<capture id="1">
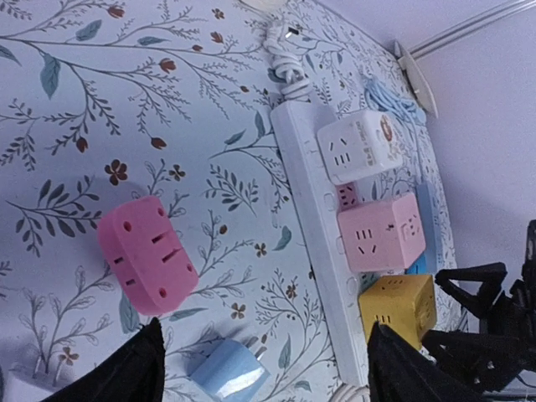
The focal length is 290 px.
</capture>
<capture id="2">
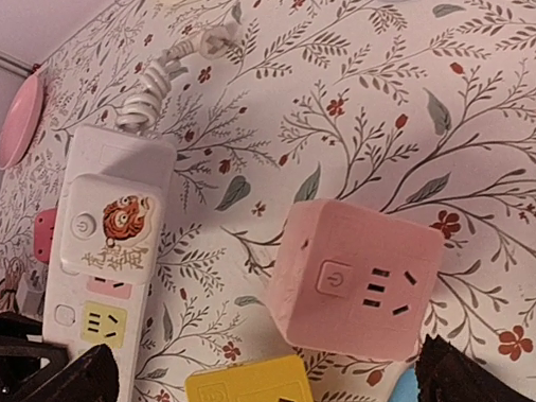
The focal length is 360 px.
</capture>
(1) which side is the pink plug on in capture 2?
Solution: Right
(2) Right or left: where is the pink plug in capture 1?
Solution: Left
